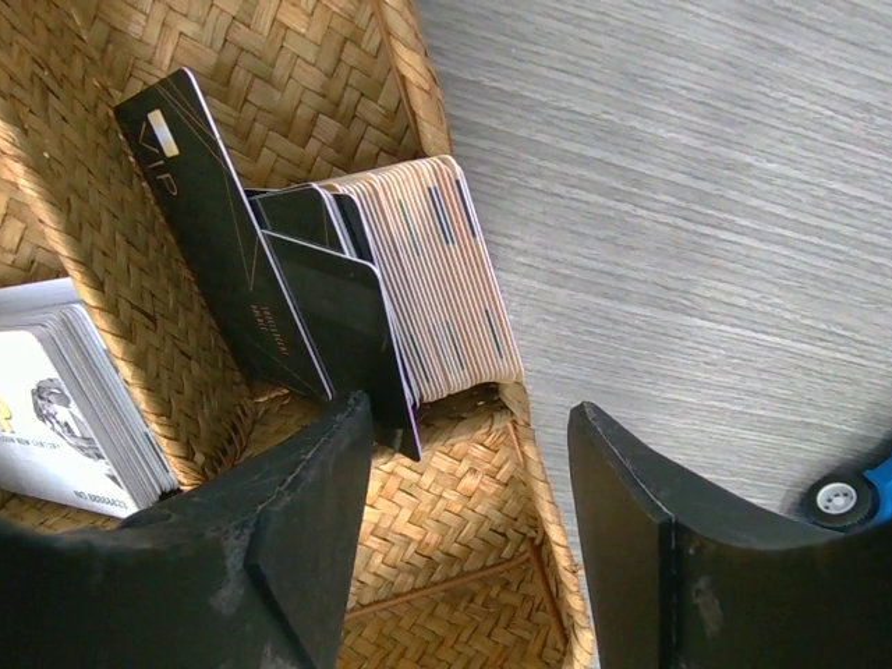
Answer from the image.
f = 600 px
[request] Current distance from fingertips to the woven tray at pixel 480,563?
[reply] 4.7 inches.
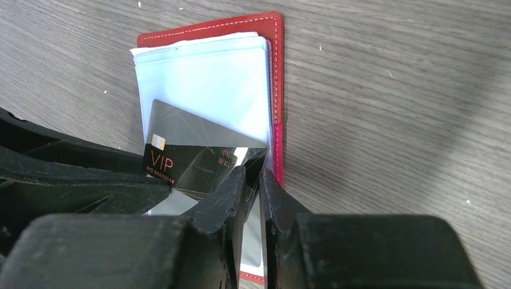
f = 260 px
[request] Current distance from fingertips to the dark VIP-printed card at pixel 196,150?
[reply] 1.6 inches.
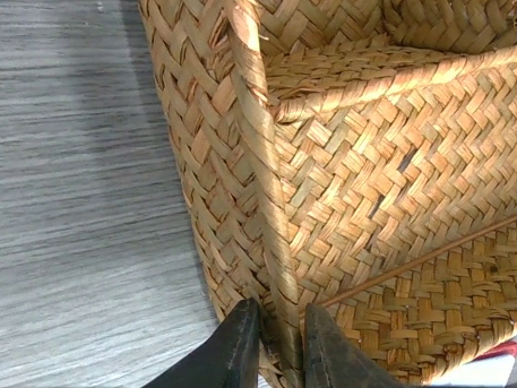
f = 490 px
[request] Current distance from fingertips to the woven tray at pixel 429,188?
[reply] 4.1 inches.
